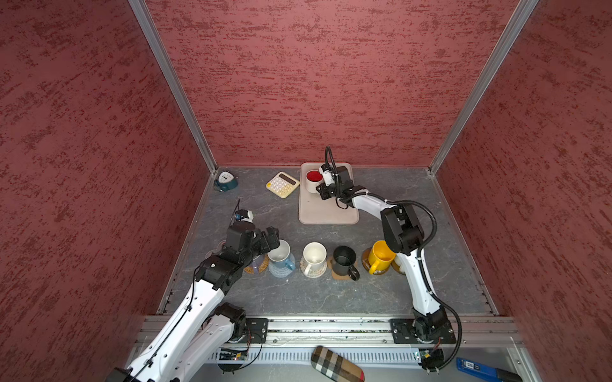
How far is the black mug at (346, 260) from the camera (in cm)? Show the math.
Physical span ≈ 10.6 cm
Edge pixels: (346, 245), (346, 274)
Span in pixels = 274 - 245 = 29 px
Focal length ≈ 230 px
Distance = focal length * physical span / span in pixels = 230 * 10.6 / 29 = 84.1 cm
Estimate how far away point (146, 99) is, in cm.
77.7
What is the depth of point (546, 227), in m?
0.67
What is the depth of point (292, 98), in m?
0.96
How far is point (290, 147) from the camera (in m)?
1.17
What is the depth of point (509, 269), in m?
0.80
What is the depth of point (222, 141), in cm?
114.5
